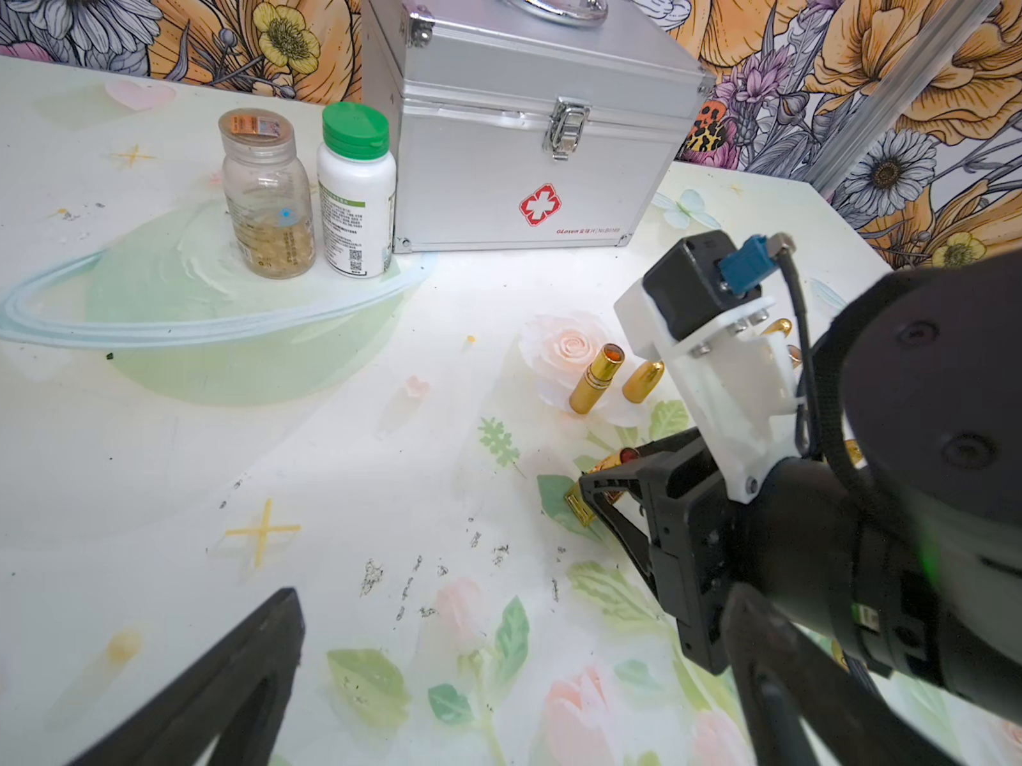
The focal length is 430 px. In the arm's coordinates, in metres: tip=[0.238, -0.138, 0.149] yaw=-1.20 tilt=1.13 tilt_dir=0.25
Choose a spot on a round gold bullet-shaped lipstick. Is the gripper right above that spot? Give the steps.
Round gold bullet-shaped lipstick: at (598, 376)
Spot straight below the gripper: (440, 671)
Offset right in the picture ≈ 0.086 m
Offset up in the picture ≈ 0.159 m
Picture right, in the arm's axes = (cos(yaw), sin(yaw)) = (cos(-1.20), sin(-1.20)) = (0.362, -0.932)
Picture up, in the arm's axes = (-sin(yaw), cos(yaw)) = (0.932, 0.362)
Move = offset right × picture right + offset up × picture up = 0.086 × (0.362, -0.932) + 0.159 × (0.932, 0.362) = (0.179, -0.023) m
Goal = tip + move = (0.238, -0.138) + (0.179, -0.023) = (0.417, -0.161) m
Length of the move = √(0.179² + (-0.023)²) = 0.180 m
Lined up (within 0.02 m)? 0.180 ≥ 0.02, so no
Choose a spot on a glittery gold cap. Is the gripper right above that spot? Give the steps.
Glittery gold cap: at (644, 381)
Spot straight below the gripper: (440, 671)
Offset right in the picture ≈ 0.136 m
Offset up in the picture ≈ 0.178 m
Picture right, in the arm's axes = (cos(yaw), sin(yaw)) = (cos(-1.20), sin(-1.20)) = (0.362, -0.932)
Picture up, in the arm's axes = (-sin(yaw), cos(yaw)) = (0.932, 0.362)
Move = offset right × picture right + offset up × picture up = 0.136 × (0.362, -0.932) + 0.178 × (0.932, 0.362) = (0.215, -0.062) m
Goal = tip + move = (0.238, -0.138) + (0.215, -0.062) = (0.453, -0.200) m
Length of the move = √(0.215² + (-0.062)²) = 0.224 m
Lined up (within 0.02 m)? 0.224 ≥ 0.02, so no
